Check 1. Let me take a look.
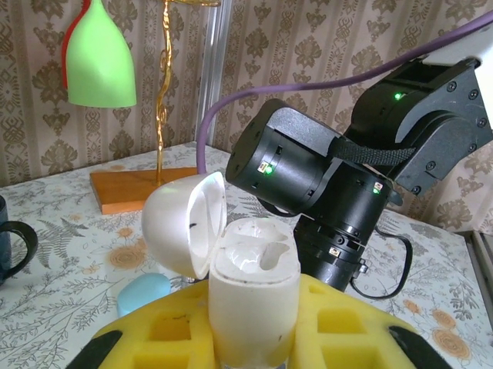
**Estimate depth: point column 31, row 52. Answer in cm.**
46.3

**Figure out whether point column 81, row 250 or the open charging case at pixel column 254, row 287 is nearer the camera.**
open charging case at pixel column 254, row 287

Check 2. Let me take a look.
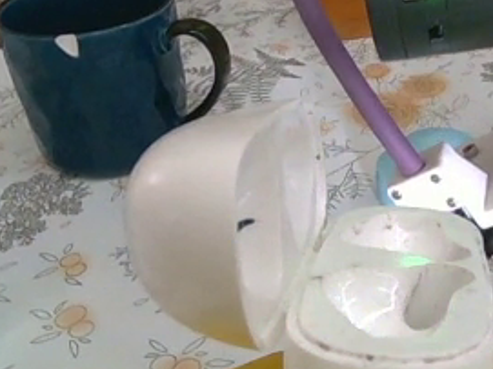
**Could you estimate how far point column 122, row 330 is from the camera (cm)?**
30.8

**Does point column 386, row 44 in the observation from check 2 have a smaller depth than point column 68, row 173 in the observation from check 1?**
Yes.

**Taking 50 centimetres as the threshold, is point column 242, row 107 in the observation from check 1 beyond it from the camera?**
Yes.

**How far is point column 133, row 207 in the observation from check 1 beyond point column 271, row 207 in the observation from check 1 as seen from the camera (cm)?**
24.4

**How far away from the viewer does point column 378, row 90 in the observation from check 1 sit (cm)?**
23.0

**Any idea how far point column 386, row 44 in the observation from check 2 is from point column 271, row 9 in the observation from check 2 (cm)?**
43.1

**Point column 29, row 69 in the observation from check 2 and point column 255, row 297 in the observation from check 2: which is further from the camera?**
point column 29, row 69 in the observation from check 2

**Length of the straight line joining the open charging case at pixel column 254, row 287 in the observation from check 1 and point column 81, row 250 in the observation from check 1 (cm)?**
38.8

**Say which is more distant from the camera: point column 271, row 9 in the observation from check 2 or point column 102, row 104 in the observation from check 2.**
point column 271, row 9 in the observation from check 2

